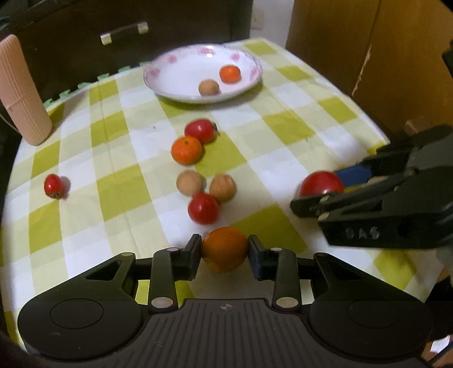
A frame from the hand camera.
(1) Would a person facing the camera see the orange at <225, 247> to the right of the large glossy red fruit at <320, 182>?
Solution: Yes
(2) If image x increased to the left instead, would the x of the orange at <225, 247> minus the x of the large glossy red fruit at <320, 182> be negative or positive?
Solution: Positive
